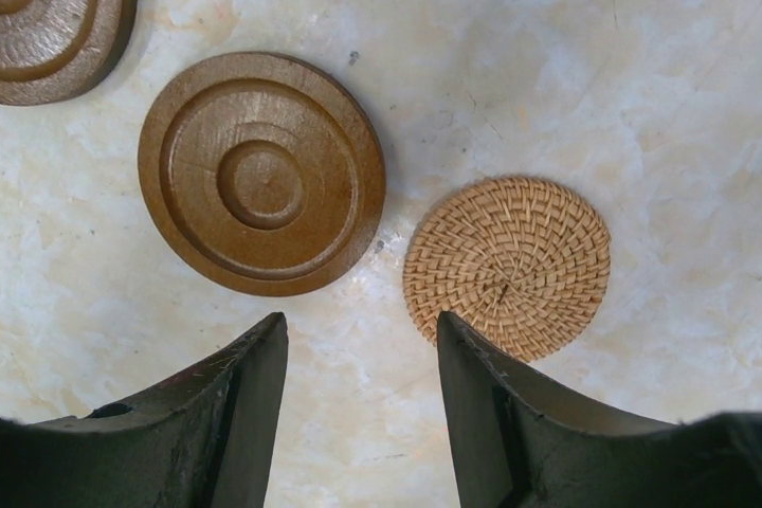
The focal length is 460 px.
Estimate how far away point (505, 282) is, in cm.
21.9
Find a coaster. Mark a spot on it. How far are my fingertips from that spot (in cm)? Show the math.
Where the fingertips would meet: pixel (361, 320), depth ≈ 14.9 cm
Coaster: pixel (509, 251), depth ≈ 21.4 cm
Ahead = object depth - fingertip depth = 21.4 - 14.9 = 6.5 cm
Right of the fingertips ≈ 6.7 cm
Down from the fingertips ≈ -2.3 cm
Distance = sqrt(ahead^2 + right^2 + down^2) = sqrt(6.5^2 + 6.7^2 + (-2.3)^2) = 9.6 cm
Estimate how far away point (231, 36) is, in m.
0.187
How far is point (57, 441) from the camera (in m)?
0.041
